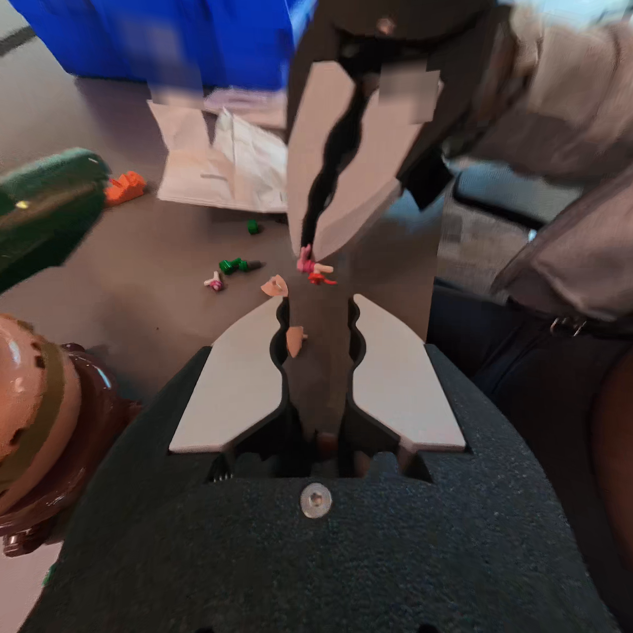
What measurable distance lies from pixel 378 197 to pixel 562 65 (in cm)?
13.6

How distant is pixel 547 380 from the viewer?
225 millimetres

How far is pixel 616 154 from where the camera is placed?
17.8 centimetres

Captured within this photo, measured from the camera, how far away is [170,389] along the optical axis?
0.08 m

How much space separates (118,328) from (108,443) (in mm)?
76

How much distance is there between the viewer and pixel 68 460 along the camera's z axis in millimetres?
116

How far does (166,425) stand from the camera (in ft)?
0.22

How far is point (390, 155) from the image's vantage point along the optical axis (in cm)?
11.7

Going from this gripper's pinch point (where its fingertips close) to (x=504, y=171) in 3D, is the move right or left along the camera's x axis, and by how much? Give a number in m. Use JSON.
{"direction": "right", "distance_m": 0.233}

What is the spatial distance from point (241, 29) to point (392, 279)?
28.0cm

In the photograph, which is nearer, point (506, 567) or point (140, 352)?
point (506, 567)

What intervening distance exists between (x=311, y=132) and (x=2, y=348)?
0.15m

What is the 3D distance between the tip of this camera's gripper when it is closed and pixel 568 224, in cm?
21.7

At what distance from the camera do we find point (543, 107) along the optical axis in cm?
15.6

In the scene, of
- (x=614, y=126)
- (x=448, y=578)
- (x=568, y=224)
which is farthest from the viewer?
(x=568, y=224)

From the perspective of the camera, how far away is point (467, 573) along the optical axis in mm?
41

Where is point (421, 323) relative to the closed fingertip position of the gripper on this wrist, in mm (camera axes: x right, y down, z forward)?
(69, 14, 31)

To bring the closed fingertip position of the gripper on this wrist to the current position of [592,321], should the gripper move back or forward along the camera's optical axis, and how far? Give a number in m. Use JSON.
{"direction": "forward", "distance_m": 0.101}

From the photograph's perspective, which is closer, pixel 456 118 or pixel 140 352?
pixel 456 118

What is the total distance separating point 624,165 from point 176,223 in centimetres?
33.4

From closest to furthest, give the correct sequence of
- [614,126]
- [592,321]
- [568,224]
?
1. [614,126]
2. [568,224]
3. [592,321]

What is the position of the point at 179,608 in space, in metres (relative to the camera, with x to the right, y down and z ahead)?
(-0.020, 0.042, 0.038)

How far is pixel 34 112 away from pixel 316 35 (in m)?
0.35

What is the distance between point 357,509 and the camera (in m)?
0.05

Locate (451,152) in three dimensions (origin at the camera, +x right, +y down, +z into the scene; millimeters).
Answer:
(94, -114, 184)

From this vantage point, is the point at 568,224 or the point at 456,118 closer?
the point at 456,118

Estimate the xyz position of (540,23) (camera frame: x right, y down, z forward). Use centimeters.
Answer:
(11.6, -15.2, 13.8)
